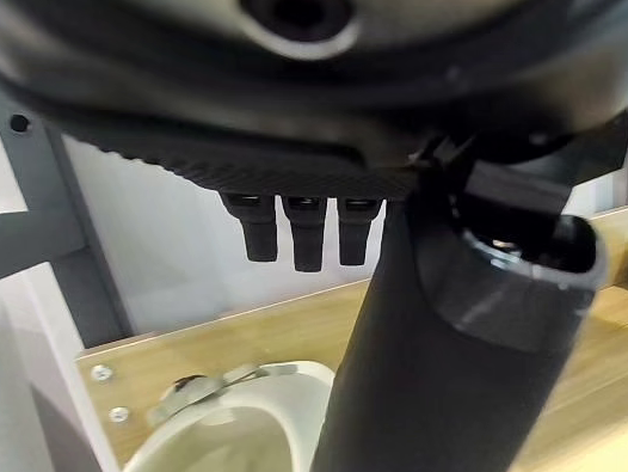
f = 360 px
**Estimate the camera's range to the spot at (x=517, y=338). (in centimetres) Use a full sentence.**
The spot at (x=517, y=338) has a depth from the camera of 5.2 cm.

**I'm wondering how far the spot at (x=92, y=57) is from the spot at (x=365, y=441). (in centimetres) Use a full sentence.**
The spot at (x=365, y=441) and the spot at (x=92, y=57) sit about 7.8 cm from each other.

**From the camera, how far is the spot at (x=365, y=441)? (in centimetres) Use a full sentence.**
From the viewpoint of this photo, the spot at (x=365, y=441) is 7.2 cm away.

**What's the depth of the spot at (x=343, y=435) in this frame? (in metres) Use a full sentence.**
The spot at (x=343, y=435) appears at a camera distance of 0.077 m.

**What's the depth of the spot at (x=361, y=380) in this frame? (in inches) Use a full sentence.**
The spot at (x=361, y=380) is at a depth of 2.8 in.

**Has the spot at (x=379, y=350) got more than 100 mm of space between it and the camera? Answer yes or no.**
No

